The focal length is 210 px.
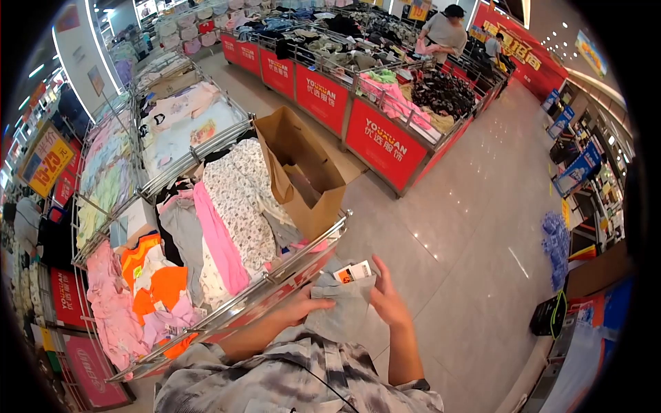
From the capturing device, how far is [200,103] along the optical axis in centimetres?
119.9

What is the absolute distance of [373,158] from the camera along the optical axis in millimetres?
1701

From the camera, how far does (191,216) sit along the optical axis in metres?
0.828

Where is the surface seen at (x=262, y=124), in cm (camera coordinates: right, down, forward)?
(-15.4, -23.6, 52.9)

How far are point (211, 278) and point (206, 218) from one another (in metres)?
0.256

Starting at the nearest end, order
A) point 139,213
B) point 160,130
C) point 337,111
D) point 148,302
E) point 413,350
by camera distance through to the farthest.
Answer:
1. point 413,350
2. point 148,302
3. point 139,213
4. point 160,130
5. point 337,111

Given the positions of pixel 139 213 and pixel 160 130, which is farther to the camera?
pixel 160 130

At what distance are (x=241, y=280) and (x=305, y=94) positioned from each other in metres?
1.869

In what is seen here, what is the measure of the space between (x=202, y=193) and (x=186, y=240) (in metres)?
0.226

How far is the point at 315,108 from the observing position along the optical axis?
195.4 centimetres

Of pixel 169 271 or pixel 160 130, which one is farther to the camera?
pixel 160 130

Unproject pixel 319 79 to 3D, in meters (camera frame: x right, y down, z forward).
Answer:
(0.004, -1.161, 1.603)

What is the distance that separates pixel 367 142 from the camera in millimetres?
1646

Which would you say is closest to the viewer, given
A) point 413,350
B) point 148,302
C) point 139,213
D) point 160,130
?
point 413,350

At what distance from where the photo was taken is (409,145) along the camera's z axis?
4.264ft

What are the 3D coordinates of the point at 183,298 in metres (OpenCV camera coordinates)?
(-0.540, 0.349, 0.663)

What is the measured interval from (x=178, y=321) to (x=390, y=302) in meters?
0.784

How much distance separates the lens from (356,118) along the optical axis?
5.156 ft

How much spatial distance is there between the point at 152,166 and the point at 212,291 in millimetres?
880

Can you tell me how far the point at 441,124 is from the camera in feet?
4.010

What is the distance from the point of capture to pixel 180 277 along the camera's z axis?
2.335ft

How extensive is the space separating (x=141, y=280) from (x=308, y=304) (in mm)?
831
